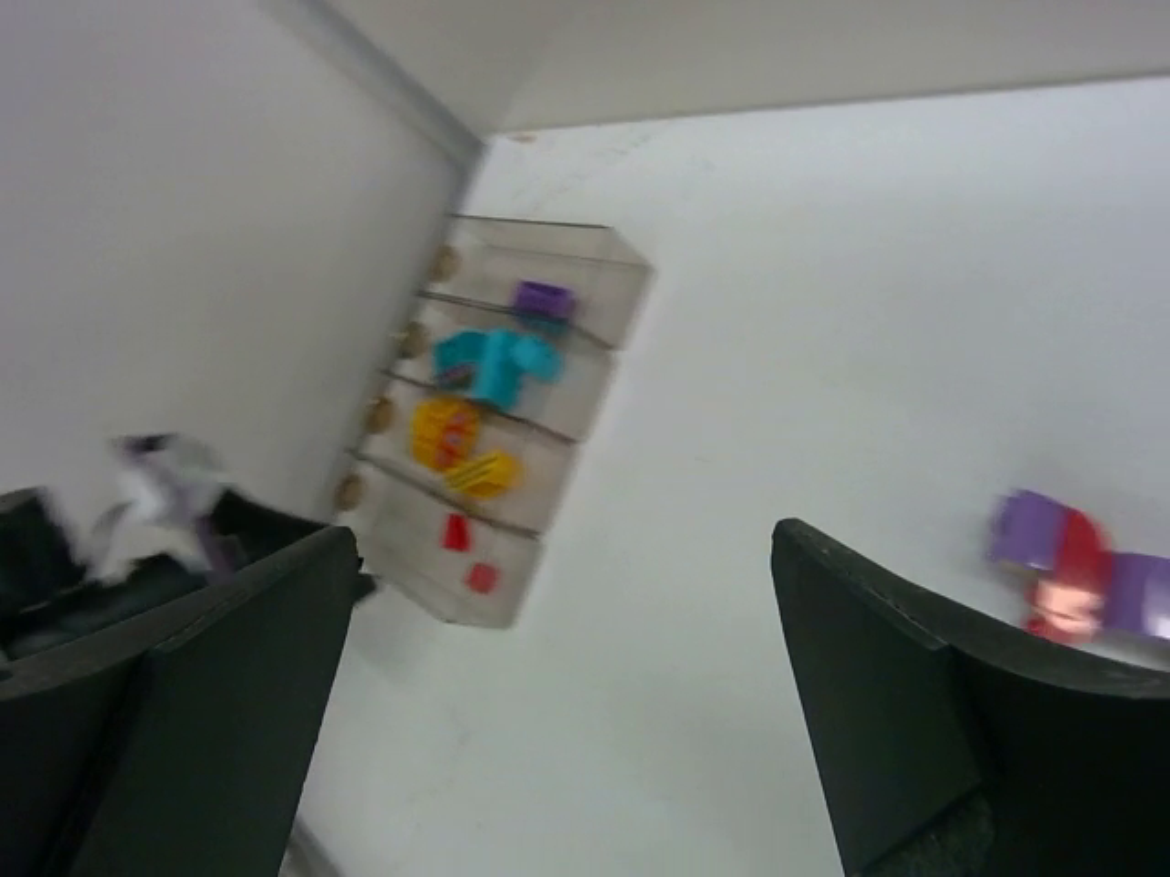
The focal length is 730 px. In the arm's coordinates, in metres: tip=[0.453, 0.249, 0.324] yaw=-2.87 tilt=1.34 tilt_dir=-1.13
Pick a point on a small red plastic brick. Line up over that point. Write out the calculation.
Small red plastic brick: at (481, 580)
Going straight down, the gripper lands at: (923, 663)
Error right in the image ≈ -0.303 m
Error up in the image ≈ 0.085 m
Image right, in the arm's axes = (cos(yaw), sin(yaw)) = (cos(-2.87), sin(-2.87)) = (-0.963, -0.268)
Image up, in the arm's axes = (-sin(yaw), cos(yaw)) = (0.268, -0.963)
Move = error right × image right + error up × image up = -0.303 × (-0.963, -0.268) + 0.085 × (0.268, -0.963) = (0.315, -0.001) m
New position = tip + move = (0.453, 0.249) + (0.315, -0.001) = (0.768, 0.248) m
Length of the move = √(0.315² + (-0.001)²) = 0.315 m
Lined up already (within 0.02 m)? 0.315 ≥ 0.02, so no
